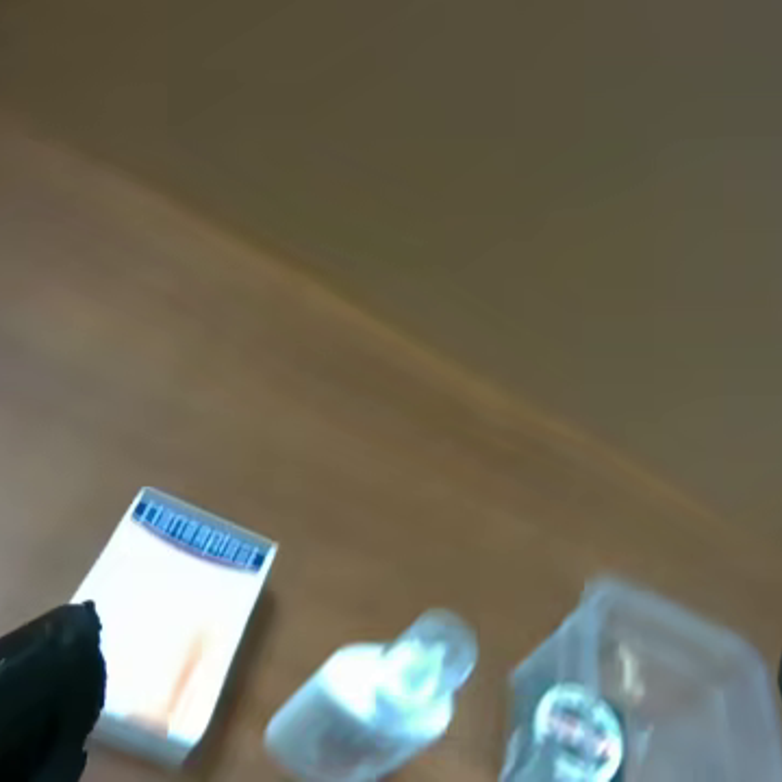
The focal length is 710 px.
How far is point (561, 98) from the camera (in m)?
0.506
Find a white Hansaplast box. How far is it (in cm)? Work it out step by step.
Position in the image: (177, 576)
Edge pixels: (110, 741), (201, 509)
Size in pixels = sqrt((201 - 110)**2 + (741 - 509)**2) = 249 px
Physical size ~ 11.7 cm
Distance from the camera = focal length * physical size / size in pixels = 710 * 11.7 / 249 = 33.4 cm
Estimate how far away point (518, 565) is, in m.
0.525
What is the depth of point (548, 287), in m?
0.600
